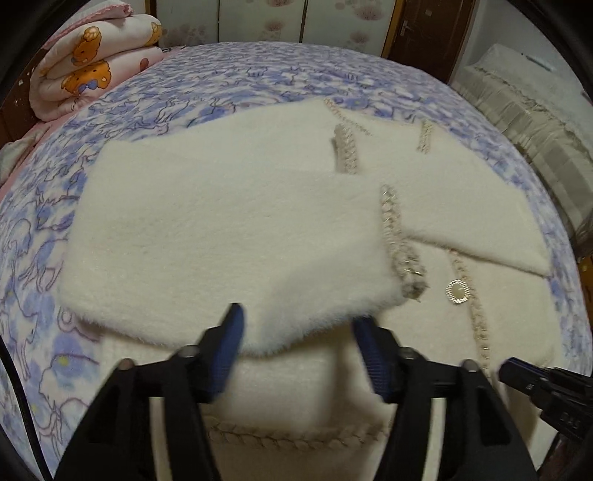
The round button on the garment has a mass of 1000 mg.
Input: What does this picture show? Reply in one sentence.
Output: A fluffy cream garment with braided trim lies spread on a bed with a blue-and-white patterned cover, with black gripper jaws at the bottom of the view.
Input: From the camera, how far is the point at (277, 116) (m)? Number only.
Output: 0.278
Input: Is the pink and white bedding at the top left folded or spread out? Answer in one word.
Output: Folded
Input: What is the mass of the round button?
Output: 1000 mg
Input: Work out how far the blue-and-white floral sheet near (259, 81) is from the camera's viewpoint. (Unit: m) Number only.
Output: 0.406
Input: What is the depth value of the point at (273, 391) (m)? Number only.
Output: 0.117
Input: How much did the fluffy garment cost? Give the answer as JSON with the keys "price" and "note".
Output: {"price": null, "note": "The photo doesn't show what the garment cost, so I can't tell."}
